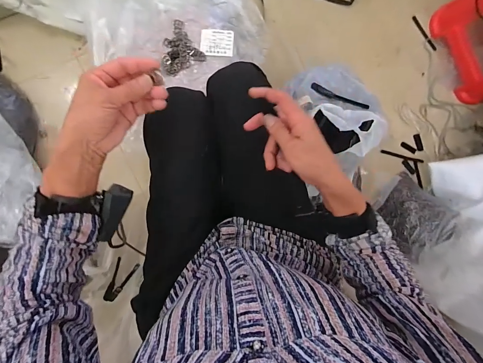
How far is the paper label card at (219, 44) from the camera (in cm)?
61.0
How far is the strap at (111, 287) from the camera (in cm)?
78.8
